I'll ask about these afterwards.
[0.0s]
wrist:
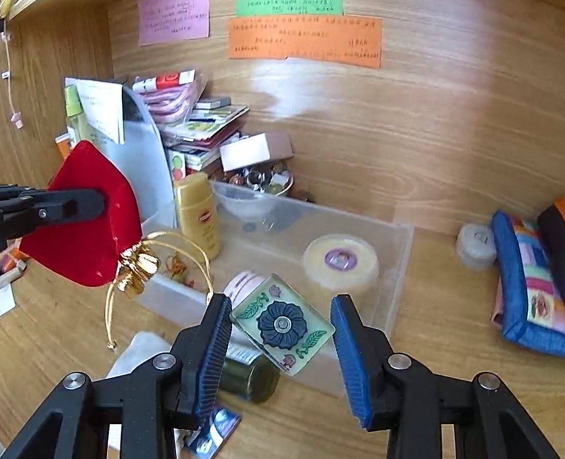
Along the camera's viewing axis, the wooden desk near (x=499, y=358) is 236mm out.
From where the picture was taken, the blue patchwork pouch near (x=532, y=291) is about 224mm away.
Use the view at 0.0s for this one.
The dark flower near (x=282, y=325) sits 112mm from the camera.
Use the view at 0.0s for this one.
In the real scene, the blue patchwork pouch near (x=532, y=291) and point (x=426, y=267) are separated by 145mm, point to point.
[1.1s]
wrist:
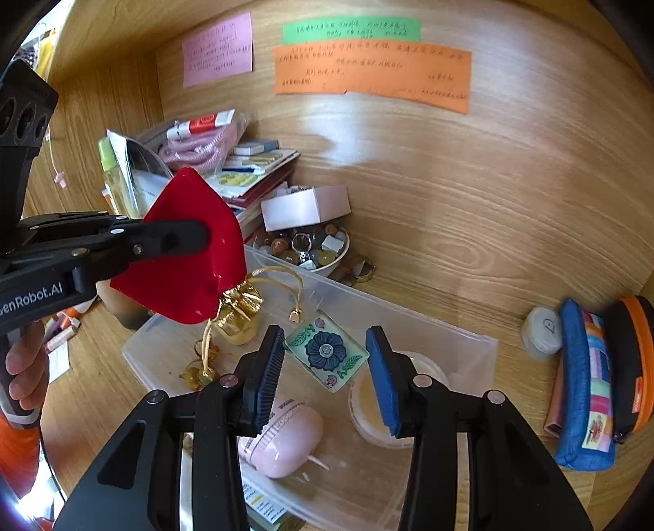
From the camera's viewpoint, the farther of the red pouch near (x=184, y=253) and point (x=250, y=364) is the red pouch near (x=184, y=253).
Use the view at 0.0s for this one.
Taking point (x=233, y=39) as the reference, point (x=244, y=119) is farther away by 67mm.
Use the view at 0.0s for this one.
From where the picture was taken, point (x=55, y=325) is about 267mm away.
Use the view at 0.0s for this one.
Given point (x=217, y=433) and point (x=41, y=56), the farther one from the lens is point (x=41, y=56).
